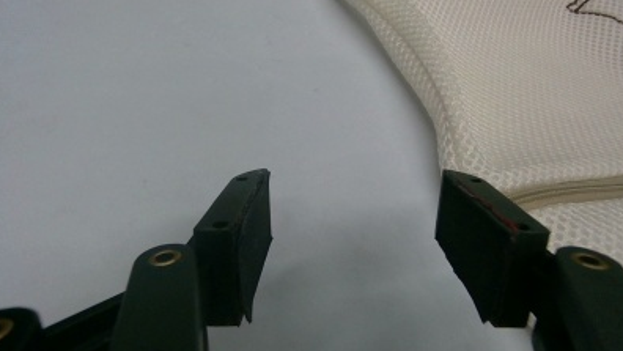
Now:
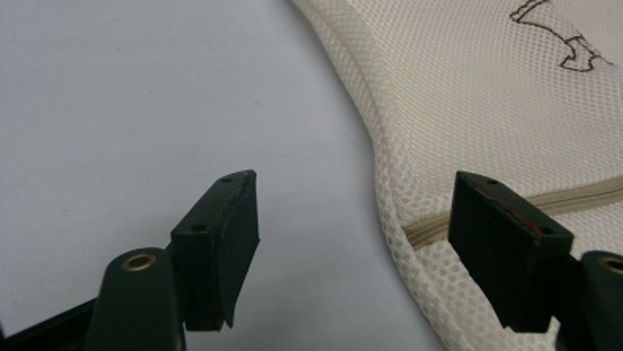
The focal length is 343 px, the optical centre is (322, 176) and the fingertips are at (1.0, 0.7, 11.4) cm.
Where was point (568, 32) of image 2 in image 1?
out of view
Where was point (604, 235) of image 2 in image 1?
out of view
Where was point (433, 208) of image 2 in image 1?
[503, 183]
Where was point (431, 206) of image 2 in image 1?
[501, 182]
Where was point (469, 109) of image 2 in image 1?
[530, 95]
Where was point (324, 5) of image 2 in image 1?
out of view
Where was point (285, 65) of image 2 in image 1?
[341, 56]
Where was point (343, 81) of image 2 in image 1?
[400, 69]
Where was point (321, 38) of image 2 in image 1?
[376, 30]
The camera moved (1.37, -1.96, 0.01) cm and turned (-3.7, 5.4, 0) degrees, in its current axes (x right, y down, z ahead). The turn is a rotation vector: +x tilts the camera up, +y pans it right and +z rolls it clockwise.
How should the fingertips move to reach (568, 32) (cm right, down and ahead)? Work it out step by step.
In image 1: out of view, so can't triangulate
Depth by eye ≈ 25.3 cm
Right of the camera ≈ 18.4 cm
Down from the camera ≈ -10.8 cm
Offset = (right, down, depth) − fingertips = (18.4, -10.8, 25.3) − (1.0, 0.7, 11.4) = (17.4, -11.5, 13.9) cm
Between the fingers? no
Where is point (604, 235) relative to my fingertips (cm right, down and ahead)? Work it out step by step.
In image 1: out of view, so can't triangulate
Depth by eye ≈ 16.3 cm
Right of the camera ≈ 13.6 cm
Down from the camera ≈ 2.8 cm
Offset = (right, down, depth) − fingertips = (13.6, 2.8, 16.3) − (1.0, 0.7, 11.4) = (12.6, 2.1, 4.9) cm
Between the fingers? no
